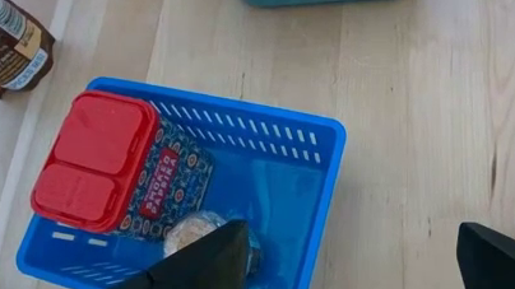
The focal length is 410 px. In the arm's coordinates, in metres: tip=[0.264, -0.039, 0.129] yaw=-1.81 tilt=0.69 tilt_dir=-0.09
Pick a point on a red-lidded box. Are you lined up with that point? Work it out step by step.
Red-lidded box: at (124, 176)
Going straight down, the gripper lands at: (361, 277)
Error right in the image: about -0.106 m
Error up in the image: about 0.041 m
Image right, in the arm's axes = (cos(yaw), sin(yaw)) = (cos(-1.81), sin(-1.81)) = (-0.237, -0.972)
Image up, in the arm's axes = (-sin(yaw), cos(yaw)) = (0.972, -0.237)
Move = error right * image right + error up * image up = -0.106 * (-0.237, -0.972) + 0.041 * (0.972, -0.237) = (0.065, 0.093) m
Goal = tip + move = (0.264, -0.039) + (0.065, 0.093) = (0.329, 0.054) m
Length of the move = sqrt(0.065^2 + 0.093^2) = 0.113 m
Lined up (within 0.02 m)? 0.113 >= 0.02, so no
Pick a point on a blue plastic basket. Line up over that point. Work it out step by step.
Blue plastic basket: at (274, 145)
Going straight down, the gripper lands at: (361, 277)
Error right in the image: about -0.047 m
Error up in the image: about 0.075 m
Image right, in the arm's axes = (cos(yaw), sin(yaw)) = (cos(-1.81), sin(-1.81)) = (-0.237, -0.972)
Image up, in the arm's axes = (-sin(yaw), cos(yaw)) = (0.972, -0.237)
Move = error right * image right + error up * image up = -0.047 * (-0.237, -0.972) + 0.075 * (0.972, -0.237) = (0.084, 0.028) m
Goal = tip + move = (0.264, -0.039) + (0.084, 0.028) = (0.348, -0.011) m
Length of the move = sqrt(0.084^2 + 0.028^2) = 0.089 m
Lined up to begin with (within 0.02 m)? 0.089 >= 0.02, so no
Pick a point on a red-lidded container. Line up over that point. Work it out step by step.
Red-lidded container: at (93, 168)
Going straight down, the gripper lands at: (361, 277)
Error right in the image: about -0.120 m
Error up in the image: about 0.044 m
Image right, in the arm's axes = (cos(yaw), sin(yaw)) = (cos(-1.81), sin(-1.81)) = (-0.237, -0.972)
Image up, in the arm's axes = (-sin(yaw), cos(yaw)) = (0.972, -0.237)
Move = error right * image right + error up * image up = -0.120 * (-0.237, -0.972) + 0.044 * (0.972, -0.237) = (0.071, 0.106) m
Goal = tip + move = (0.264, -0.039) + (0.071, 0.106) = (0.335, 0.067) m
Length of the move = sqrt(0.071^2 + 0.106^2) = 0.128 m
Lined up to begin with (within 0.02 m)? 0.128 >= 0.02, so no
